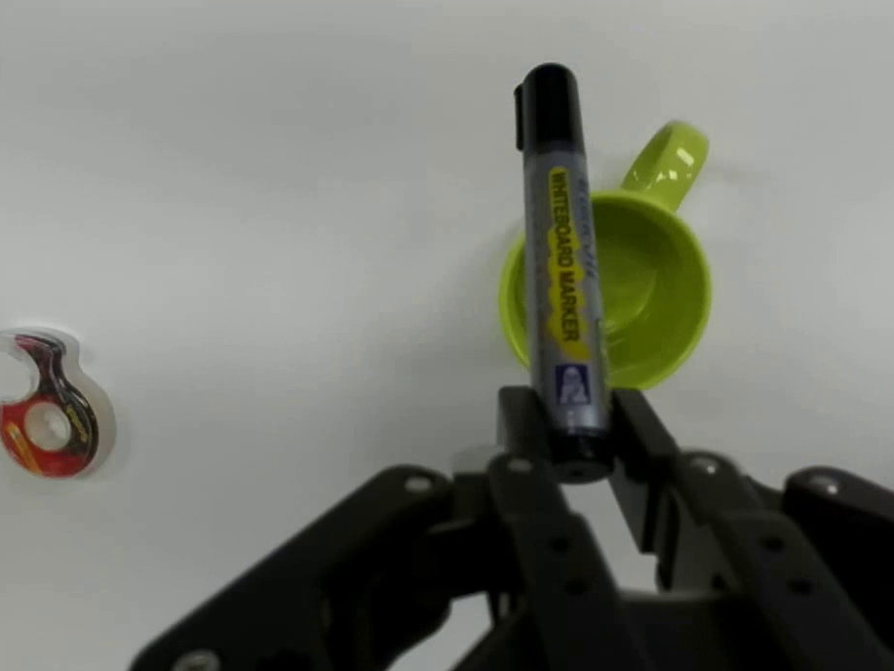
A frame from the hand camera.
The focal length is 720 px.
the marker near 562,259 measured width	0.018 m
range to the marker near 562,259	0.182 m
